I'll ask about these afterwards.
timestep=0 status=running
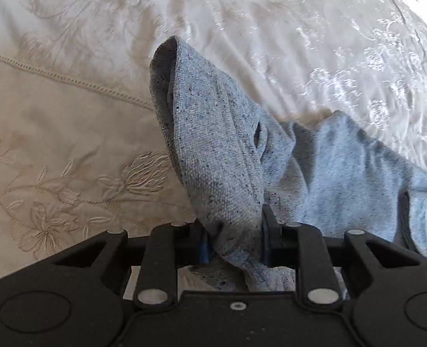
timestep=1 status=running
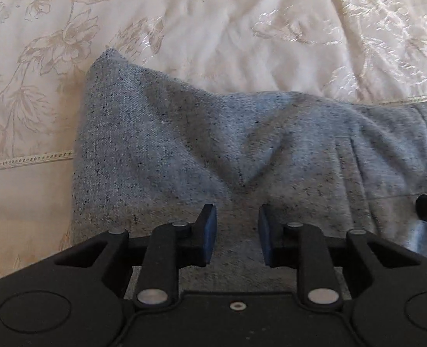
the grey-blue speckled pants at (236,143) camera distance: 17.3 cm.
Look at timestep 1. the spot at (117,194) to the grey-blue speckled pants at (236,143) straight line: 8.1 cm.
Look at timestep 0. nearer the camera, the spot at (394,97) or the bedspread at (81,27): The bedspread at (81,27).
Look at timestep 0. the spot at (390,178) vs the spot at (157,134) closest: The spot at (157,134).
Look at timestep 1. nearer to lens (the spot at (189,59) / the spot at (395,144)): The spot at (395,144).
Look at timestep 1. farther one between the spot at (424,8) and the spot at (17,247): The spot at (424,8).
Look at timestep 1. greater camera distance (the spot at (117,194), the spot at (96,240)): The spot at (117,194).
